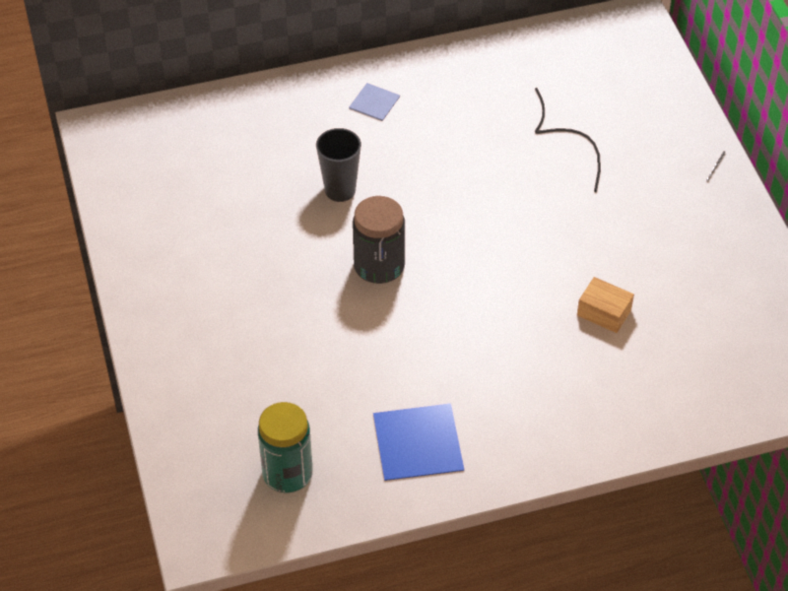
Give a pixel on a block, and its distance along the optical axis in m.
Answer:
(605, 304), 2.447 m

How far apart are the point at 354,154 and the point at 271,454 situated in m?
0.557

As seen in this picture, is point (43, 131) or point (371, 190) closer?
point (371, 190)

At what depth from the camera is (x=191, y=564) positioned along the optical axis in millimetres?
2236

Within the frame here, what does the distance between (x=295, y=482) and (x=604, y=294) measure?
524 mm

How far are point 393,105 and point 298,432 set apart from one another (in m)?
0.717

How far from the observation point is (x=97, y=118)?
8.929 feet

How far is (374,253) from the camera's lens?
8.064 feet

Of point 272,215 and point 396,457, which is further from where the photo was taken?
point 272,215

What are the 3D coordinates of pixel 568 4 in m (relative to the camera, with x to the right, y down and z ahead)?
(0.291, -0.485, 2.897)

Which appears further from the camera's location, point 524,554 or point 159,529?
point 524,554

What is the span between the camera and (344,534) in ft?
7.426

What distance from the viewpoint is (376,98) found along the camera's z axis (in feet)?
8.994

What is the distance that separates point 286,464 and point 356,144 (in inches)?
21.92

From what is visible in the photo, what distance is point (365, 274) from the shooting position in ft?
8.210

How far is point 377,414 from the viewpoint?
2375 millimetres

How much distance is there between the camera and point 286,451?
2.217 m

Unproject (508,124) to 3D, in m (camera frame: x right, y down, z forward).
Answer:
(0.179, -0.267, 2.713)

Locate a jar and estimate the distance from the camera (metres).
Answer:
(378, 239), 2.438 metres
